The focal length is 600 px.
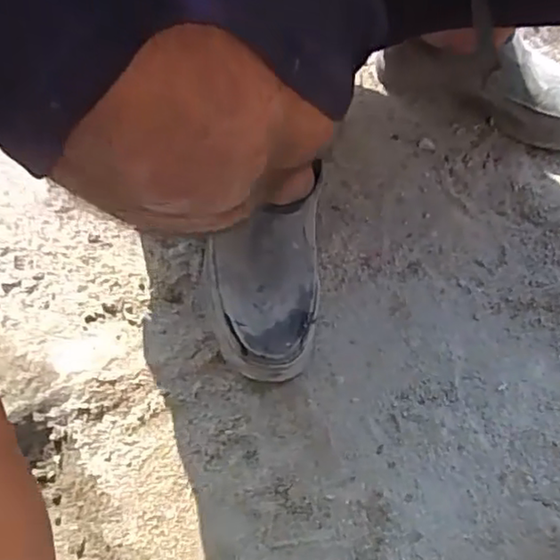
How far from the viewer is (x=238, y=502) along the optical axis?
0.527 meters

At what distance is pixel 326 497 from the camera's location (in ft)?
1.682

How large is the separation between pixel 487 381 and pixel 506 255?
154 mm

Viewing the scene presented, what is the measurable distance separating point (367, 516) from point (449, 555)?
0.080 meters

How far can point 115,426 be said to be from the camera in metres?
0.581

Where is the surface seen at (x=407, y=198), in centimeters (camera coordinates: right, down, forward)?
(14.6, -8.6, 67.5)

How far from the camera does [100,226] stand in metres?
0.662

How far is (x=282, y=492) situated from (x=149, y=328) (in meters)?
0.207

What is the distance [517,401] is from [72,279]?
1.478 feet

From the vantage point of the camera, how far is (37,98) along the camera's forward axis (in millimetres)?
204

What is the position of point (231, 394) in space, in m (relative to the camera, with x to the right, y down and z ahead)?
(-0.043, 0.113, 0.578)

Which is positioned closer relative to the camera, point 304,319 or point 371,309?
point 304,319

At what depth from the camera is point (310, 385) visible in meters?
0.559

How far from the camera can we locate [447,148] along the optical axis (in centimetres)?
70.0

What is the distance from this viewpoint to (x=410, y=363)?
1.864 feet

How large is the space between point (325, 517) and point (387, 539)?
0.194ft

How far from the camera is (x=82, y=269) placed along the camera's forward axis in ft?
2.124

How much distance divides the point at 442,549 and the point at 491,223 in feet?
1.183

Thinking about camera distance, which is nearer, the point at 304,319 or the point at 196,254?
the point at 304,319

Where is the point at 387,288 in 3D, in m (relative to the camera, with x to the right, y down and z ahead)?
(0.115, 0.011, 0.619)
